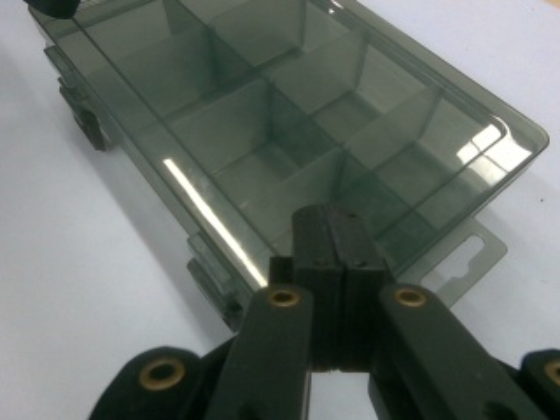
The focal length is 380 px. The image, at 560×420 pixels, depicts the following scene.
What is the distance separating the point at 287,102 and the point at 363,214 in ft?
0.210

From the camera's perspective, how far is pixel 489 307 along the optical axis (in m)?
0.162

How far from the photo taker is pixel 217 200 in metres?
0.134

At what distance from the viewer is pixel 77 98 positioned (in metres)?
0.173

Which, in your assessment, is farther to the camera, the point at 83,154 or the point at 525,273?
the point at 83,154

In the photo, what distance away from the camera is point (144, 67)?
17.9cm

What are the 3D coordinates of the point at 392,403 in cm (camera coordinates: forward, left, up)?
(6.6, -2.0, -3.4)

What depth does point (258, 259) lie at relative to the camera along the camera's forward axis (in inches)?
4.83

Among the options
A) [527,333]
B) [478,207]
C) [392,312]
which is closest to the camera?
[392,312]

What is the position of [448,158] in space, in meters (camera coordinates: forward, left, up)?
(0.148, -0.066, 0.020)

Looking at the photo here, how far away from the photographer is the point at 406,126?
0.155m

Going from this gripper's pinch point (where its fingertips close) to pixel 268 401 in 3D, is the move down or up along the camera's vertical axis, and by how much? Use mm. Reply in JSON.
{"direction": "down", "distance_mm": 18}

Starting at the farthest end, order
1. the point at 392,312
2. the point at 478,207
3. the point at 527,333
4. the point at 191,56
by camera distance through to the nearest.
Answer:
the point at 191,56 → the point at 527,333 → the point at 478,207 → the point at 392,312

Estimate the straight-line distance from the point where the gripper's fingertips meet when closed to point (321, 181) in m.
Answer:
0.033

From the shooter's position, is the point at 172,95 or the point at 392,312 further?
the point at 172,95

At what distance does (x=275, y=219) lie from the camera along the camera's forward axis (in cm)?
12.3

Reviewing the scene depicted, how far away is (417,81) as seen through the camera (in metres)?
0.180

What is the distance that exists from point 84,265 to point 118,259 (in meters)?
0.014

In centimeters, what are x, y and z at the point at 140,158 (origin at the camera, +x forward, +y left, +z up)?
(14.5, 5.2, 2.0)

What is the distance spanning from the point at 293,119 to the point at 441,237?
80 millimetres

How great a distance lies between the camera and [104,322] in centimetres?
15.5

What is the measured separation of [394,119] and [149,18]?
0.130 m

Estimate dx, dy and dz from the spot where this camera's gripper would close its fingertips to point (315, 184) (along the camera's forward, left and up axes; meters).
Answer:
(0.025, -0.002, 0.016)

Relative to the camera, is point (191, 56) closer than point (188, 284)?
No

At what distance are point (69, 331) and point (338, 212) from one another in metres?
0.122

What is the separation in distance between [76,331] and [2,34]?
0.684ft

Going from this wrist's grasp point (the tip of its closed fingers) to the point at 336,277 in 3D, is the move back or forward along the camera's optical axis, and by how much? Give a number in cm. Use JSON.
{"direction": "back", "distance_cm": 3.6}
